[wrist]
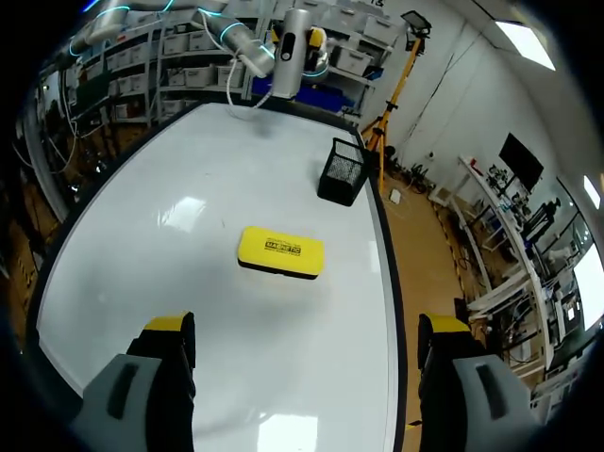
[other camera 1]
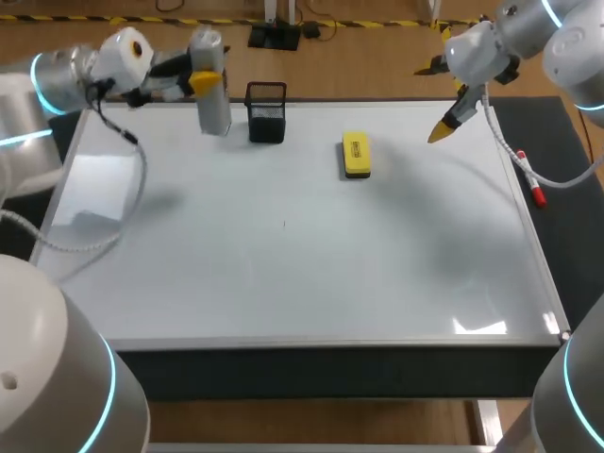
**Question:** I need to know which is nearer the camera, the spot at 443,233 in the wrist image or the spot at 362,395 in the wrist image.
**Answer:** The spot at 362,395 in the wrist image

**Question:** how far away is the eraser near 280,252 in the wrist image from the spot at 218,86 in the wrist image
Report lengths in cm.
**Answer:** 209.5 centimeters

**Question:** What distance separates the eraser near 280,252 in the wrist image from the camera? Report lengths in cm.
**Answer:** 25.4 centimeters

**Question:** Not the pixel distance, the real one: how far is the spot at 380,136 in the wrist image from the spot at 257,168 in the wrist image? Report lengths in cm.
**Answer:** 159.5 centimeters

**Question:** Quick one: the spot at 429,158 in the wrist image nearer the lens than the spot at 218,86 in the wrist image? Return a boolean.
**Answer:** False

